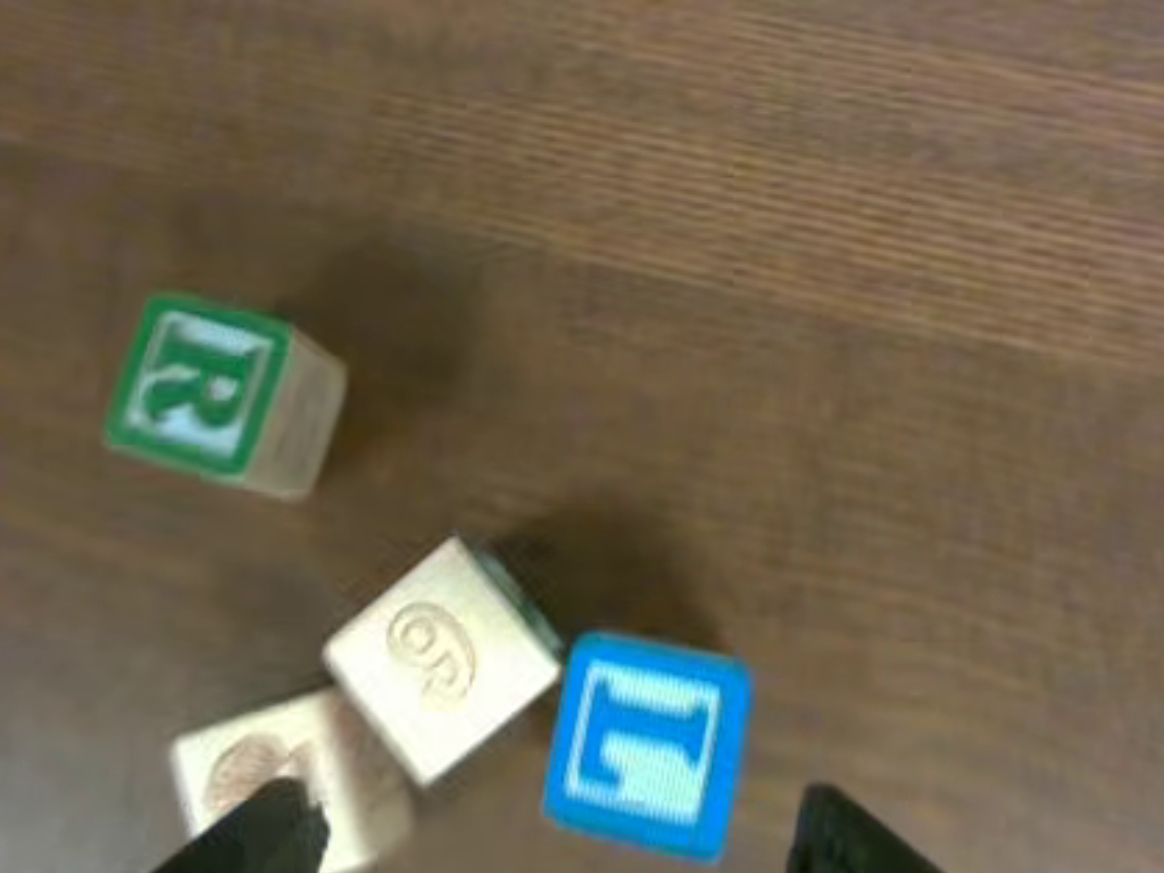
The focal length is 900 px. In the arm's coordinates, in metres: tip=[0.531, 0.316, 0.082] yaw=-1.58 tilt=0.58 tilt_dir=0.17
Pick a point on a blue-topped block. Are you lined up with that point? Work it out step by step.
Blue-topped block: at (657, 699)
Spot straight below the gripper: (586, 757)
Offset right in the image ~ 0.012 m
Offset up in the image ~ 0.009 m
Image right, in the arm's axes = (cos(yaw), sin(yaw)) = (cos(-1.58), sin(-1.58)) = (-0.009, -1.000)
Image up, in the arm's axes = (-sin(yaw), cos(yaw)) = (1.000, -0.009)
Move = offset right * image right + offset up * image up = 0.012 * (-0.009, -1.000) + 0.009 * (1.000, -0.009) = (0.009, -0.012) m
Goal = tip + move = (0.531, 0.316) + (0.009, -0.012) = (0.540, 0.304) m
Distance to move = sqrt(0.009**2 + (-0.012)**2) = 0.015 m
Lined up (within 0.02 m)? 0.015 < 0.02, so yes
